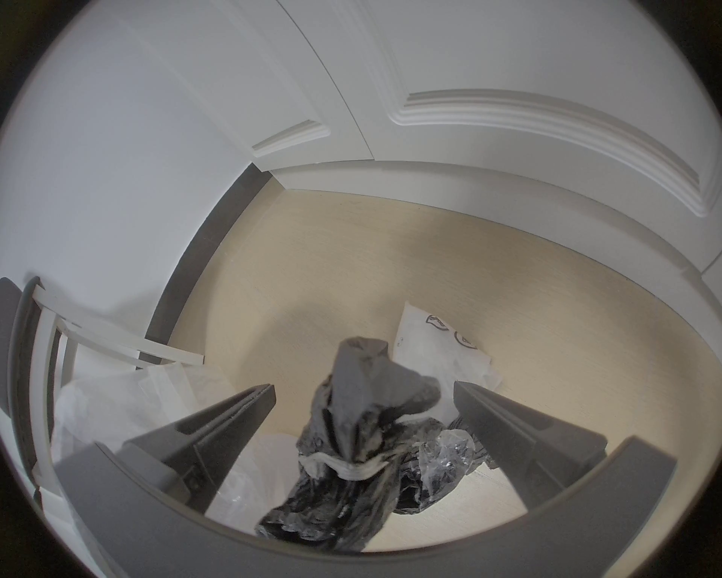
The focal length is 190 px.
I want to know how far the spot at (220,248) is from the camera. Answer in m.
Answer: ~0.580 m.
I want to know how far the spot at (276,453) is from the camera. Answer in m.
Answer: ~0.207 m.
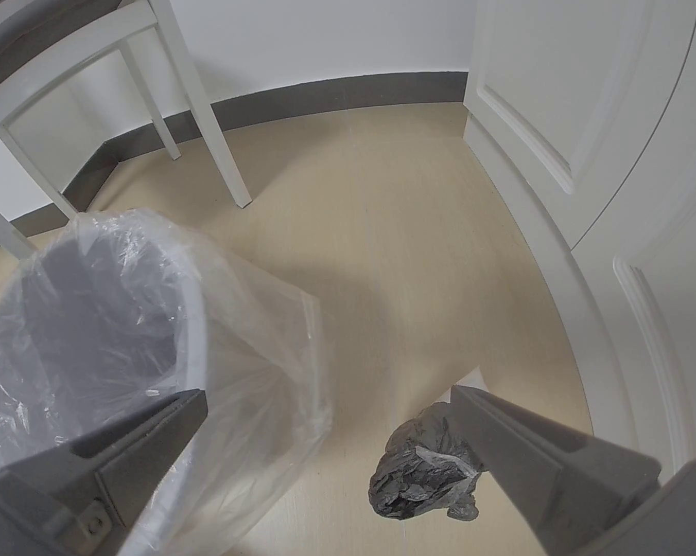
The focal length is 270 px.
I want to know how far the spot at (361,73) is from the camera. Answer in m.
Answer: ~0.588 m.
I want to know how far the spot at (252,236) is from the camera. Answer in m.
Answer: ~0.449 m.
